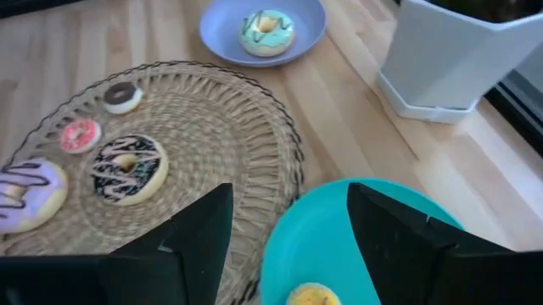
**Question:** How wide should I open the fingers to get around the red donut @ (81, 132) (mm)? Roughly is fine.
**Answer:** 48 mm.

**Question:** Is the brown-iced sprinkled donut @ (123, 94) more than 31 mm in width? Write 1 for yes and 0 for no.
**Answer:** 1

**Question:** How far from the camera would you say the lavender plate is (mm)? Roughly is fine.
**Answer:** 453 mm.

